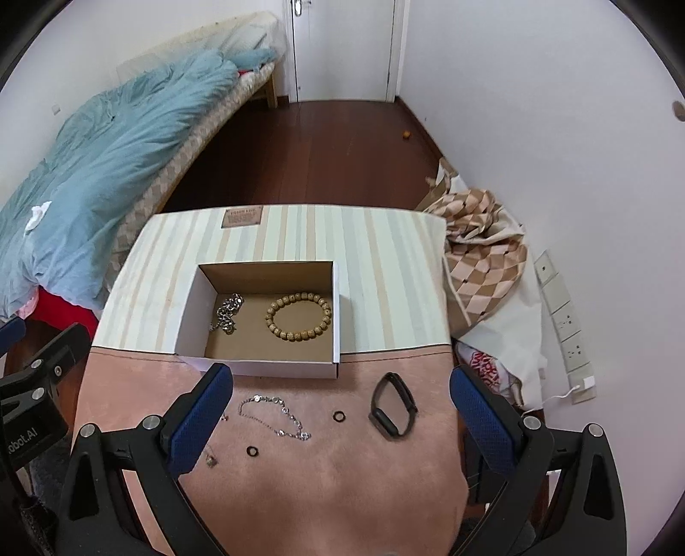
Need depth of the checkered cloth at pixel x=479, y=252 from the camera. [cm] Approximately 71.3cm
Looking at this photo, is the spot at x=266, y=265 or the pink cloth at pixel x=325, y=479 farther from where the picture was taken? The spot at x=266, y=265
From the camera, how far is the striped cloth at pixel x=376, y=260? [cm] Approximately 39.1cm
What's the distance from my viewpoint to the spot at x=192, y=283? [cm] Approximately 28.3cm
When you look at this photo, can you tell me which of the two, the spot at x=131, y=184 or the white cardboard box at pixel x=265, y=365, is positioned farther away from the camera that took it? The spot at x=131, y=184
